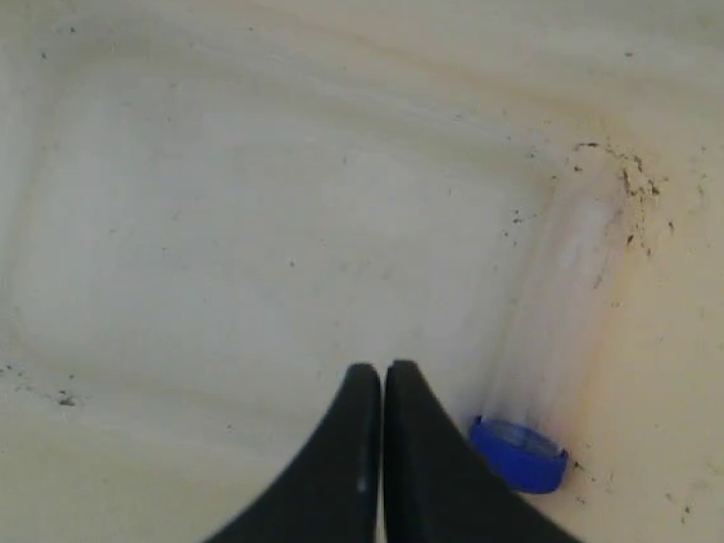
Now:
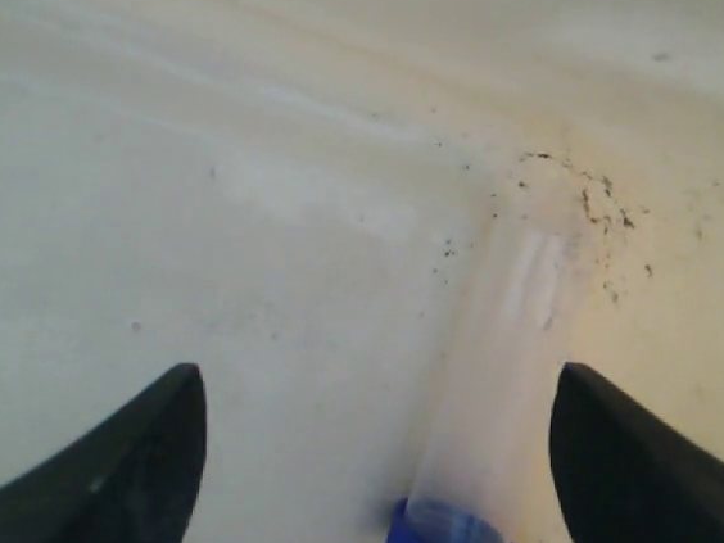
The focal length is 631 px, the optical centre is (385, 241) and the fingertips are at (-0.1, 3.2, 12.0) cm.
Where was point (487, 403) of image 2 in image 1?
[544, 340]
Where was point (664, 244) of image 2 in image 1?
[679, 204]
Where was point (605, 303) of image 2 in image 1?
[642, 258]
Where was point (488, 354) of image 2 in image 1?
[547, 301]
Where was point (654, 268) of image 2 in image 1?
[674, 224]
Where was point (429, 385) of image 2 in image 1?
[500, 324]
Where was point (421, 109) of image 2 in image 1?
[494, 111]
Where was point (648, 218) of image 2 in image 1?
[668, 185]
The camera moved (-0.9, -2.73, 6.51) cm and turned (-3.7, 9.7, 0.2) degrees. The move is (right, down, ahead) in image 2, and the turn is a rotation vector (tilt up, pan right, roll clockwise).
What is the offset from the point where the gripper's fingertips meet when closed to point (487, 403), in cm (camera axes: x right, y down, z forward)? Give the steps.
Same point in image 1: (544, 340)
Lens distortion: small
With the camera's turn undone = (544, 340) rotated by (3.7, -9.7, -0.2) degrees = (433, 296)
Parallax in y = 296 - 403 = -107 px
Pixels from centre = 296 - 241 = 55 px
Depth = (focal length * move down - pixels from centre * move ahead) / parallax = (631 * (-2.73) - 55 * 6.51) / (-107) = (-1722.63 - 358.05) / (-107) = -2080.68 / (-107) = 19.4 cm
Right of the camera = (x - centre x) * depth / focal length = (487 - 385) * 19.4 / 631 = 3.1 cm
Down from the camera = (y - centre y) * depth / focal length = (403 - 241) * 19.4 / 631 = 5.0 cm
Offset = (right, down, depth) - fingertips = (3.1, 5.0, 19.4) - (-0.1, 3.2, 12.0) = (3.2, 1.8, 7.4) cm
Would the fingertips close on that exact spot? no
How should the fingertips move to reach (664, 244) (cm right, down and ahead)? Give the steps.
Same point in image 1: (679, 204)
Lens distortion: small
With the camera's turn undone = (679, 204) rotated by (3.7, -9.7, -0.2) degrees = (558, 166)
Parallax in x = 558 - 664 = -106 px
Pixels from centre = 558 - 385 = 173 px
Depth = (focal length * move right - pixels from centre * move ahead) / parallax = (631 * (-0.9) - 173 * 6.51) / (-106) = (-567.9 - 1126.23) / (-106) = -1694.13 / (-106) = 16.0 cm
Right of the camera = (x - centre x) * depth / focal length = (664 - 385) * 16.0 / 631 = 7.1 cm
Down from the camera = (y - centre y) * depth / focal length = (244 - 241) * 16.0 / 631 = 0.1 cm
Offset = (right, down, depth) - fingertips = (7.1, 0.1, 16.0) - (-0.1, 3.2, 12.0) = (7.2, -3.1, 4.0) cm
Would the fingertips close on that exact spot? no
